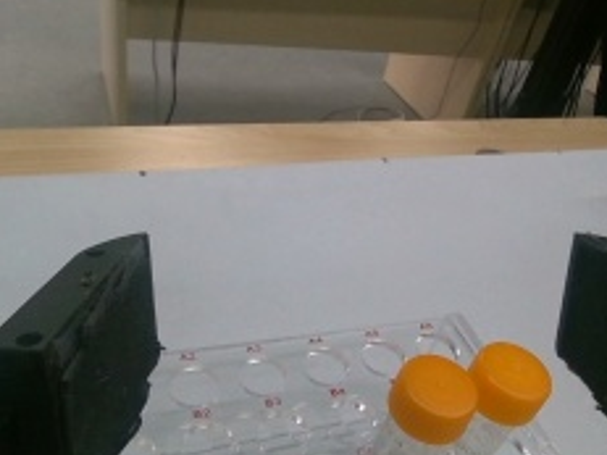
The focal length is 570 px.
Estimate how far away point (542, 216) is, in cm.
45.4
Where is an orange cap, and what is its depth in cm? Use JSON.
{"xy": [432, 395], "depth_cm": 14.1}
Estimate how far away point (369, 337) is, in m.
0.223
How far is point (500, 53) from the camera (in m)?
1.767
